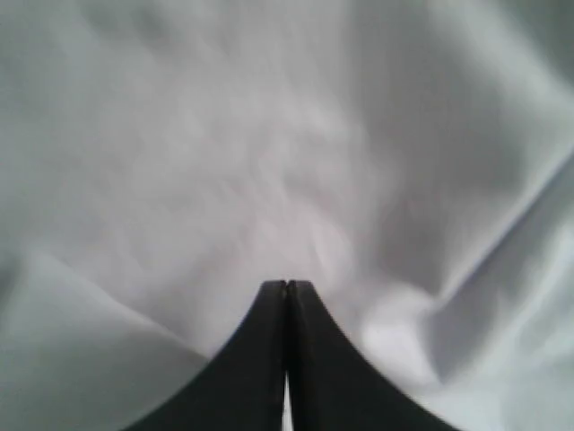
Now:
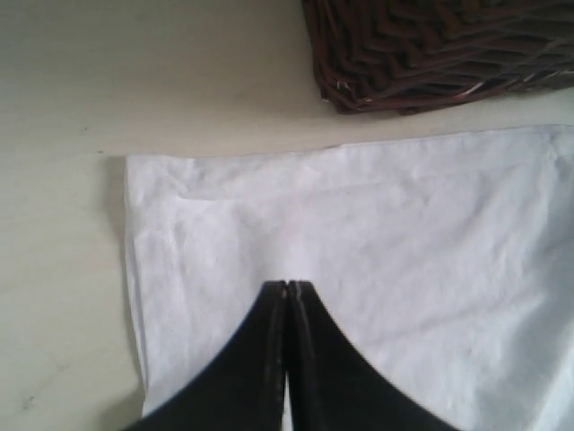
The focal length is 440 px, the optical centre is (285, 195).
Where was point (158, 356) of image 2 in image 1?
out of view
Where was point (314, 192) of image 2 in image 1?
out of view
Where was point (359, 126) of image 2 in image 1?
out of view
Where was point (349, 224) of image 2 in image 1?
out of view
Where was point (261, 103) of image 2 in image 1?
out of view
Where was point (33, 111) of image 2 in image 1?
out of view
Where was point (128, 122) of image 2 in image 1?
out of view
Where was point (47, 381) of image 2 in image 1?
out of view
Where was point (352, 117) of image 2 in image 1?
out of view
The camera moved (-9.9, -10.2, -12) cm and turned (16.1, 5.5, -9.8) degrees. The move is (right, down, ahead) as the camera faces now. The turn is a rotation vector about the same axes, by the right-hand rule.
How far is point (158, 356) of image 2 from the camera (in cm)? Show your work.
In image 1: out of view, so can't triangulate
Estimated depth ≈ 23.0 cm
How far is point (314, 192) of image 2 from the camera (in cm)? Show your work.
In image 1: out of view, so can't triangulate
Estimated depth ≈ 26.6 cm
